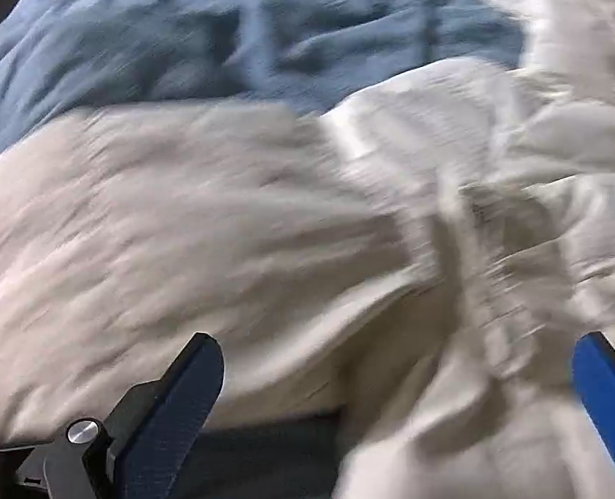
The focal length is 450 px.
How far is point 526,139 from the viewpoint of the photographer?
0.268 m

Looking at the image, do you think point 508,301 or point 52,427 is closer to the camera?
point 52,427

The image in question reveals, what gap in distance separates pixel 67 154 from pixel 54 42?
0.193 metres

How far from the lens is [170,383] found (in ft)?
0.293

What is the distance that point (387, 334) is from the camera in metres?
0.191

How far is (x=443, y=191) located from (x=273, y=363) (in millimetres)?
140

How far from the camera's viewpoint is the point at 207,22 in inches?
15.43

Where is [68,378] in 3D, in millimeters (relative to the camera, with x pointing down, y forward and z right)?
(50, 151, -94)

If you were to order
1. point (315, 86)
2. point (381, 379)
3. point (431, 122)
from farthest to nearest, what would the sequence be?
point (315, 86) → point (431, 122) → point (381, 379)

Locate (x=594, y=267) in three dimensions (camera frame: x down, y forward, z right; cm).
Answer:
(1.2, 19.5, 14.4)

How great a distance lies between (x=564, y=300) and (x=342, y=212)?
116mm

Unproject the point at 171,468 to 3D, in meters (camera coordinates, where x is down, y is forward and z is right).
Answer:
(0.045, 0.083, -0.030)

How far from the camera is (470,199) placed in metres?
0.235

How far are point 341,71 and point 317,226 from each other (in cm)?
21.4

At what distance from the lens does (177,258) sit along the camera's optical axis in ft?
0.600

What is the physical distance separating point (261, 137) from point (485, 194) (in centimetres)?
13.0

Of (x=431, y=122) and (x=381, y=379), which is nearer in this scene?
(x=381, y=379)

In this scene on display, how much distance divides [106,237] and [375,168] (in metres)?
0.154

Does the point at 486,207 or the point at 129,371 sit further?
the point at 486,207

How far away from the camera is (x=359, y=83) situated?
13.91 inches

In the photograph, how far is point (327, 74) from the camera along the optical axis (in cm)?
36.2

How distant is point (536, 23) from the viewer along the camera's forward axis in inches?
11.86

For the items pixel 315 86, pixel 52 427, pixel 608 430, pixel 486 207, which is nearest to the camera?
pixel 608 430
